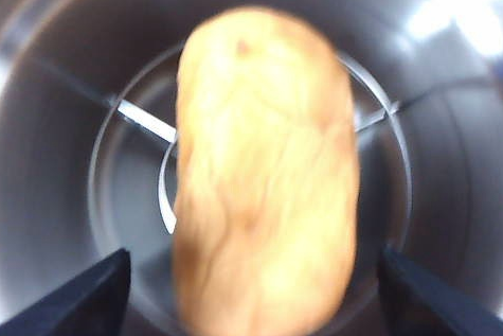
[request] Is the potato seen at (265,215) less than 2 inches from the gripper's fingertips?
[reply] Yes.
